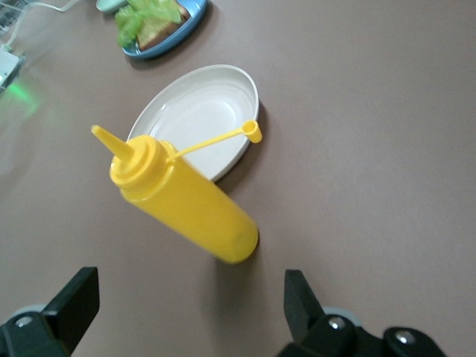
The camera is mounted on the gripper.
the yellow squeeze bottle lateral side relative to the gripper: Left
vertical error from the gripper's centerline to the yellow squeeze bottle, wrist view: 1.7 inches up
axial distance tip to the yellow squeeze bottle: 1.4 inches
